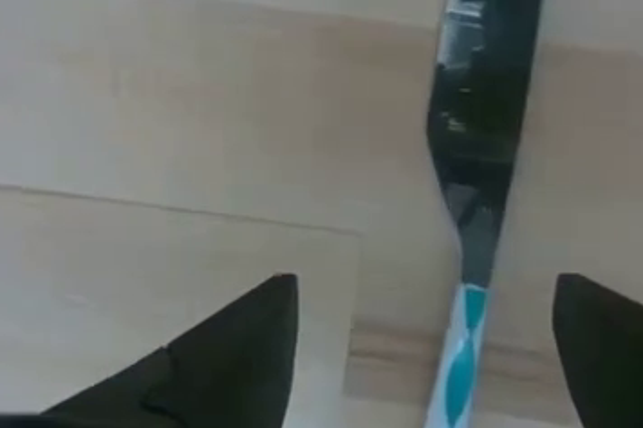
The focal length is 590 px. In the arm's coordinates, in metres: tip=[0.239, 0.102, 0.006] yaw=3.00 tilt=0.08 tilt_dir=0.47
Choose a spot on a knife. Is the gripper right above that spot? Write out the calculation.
Knife: at (468, 257)
Spot straight below the gripper: (427, 245)
Error right in the image ≈ 0.008 m
Error up in the image ≈ -0.002 m
Image right, in the arm's axes = (cos(yaw), sin(yaw)) = (cos(3.00), sin(3.00)) = (-0.990, 0.141)
Image up, in the arm's axes = (-sin(yaw), cos(yaw)) = (-0.141, -0.990)
Move = error right * image right + error up * image up = 0.008 * (-0.990, 0.141) + (-0.002) * (-0.141, -0.990) = (-0.008, 0.003) m
Goal = tip + move = (0.239, 0.102) + (-0.008, 0.003) = (0.231, 0.105) m
Length of the move = sqrt((-0.008)^2 + 0.003^2) = 0.009 m
Lined up (within 0.02 m)? 0.009 < 0.02, so yes
